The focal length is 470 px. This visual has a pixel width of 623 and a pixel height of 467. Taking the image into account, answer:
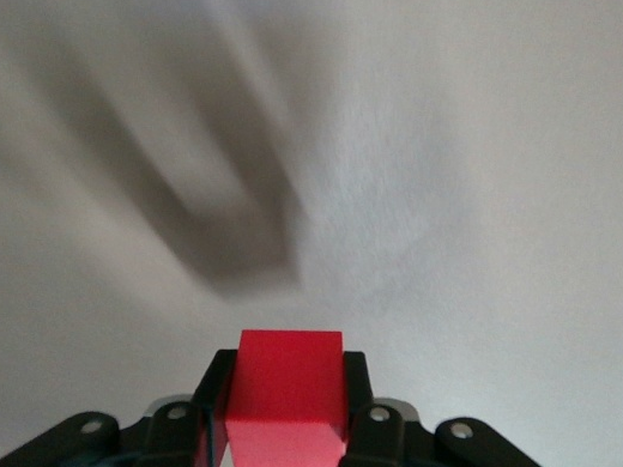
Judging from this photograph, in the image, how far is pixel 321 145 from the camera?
0.557ft

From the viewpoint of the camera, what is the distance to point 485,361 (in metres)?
0.259

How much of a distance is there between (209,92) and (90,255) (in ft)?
0.272

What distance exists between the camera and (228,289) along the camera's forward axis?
205 millimetres

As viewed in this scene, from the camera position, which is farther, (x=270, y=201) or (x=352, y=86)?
(x=270, y=201)

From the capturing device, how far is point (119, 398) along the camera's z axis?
0.236 m

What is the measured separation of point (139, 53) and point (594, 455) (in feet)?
1.296

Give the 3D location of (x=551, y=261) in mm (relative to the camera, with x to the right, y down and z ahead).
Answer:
(115, 13, 220)

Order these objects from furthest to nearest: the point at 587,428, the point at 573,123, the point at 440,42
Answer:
the point at 587,428
the point at 573,123
the point at 440,42

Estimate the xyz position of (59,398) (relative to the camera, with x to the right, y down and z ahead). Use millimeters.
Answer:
(-124, 81, 230)

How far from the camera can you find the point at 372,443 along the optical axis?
0.105m

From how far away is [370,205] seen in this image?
18.8 centimetres

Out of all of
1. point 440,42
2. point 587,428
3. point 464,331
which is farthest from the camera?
point 587,428

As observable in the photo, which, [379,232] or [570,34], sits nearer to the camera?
[570,34]

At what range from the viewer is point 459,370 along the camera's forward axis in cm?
26.1

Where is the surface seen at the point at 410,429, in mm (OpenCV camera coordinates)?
(25, 50, 119)

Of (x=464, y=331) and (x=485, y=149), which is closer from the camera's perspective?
(x=485, y=149)

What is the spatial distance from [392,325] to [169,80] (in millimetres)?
152

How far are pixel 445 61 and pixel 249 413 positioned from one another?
130 millimetres

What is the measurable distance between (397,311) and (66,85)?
6.56 inches

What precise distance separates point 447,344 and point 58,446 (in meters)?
0.192

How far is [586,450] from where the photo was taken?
1.098ft

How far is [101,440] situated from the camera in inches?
4.23
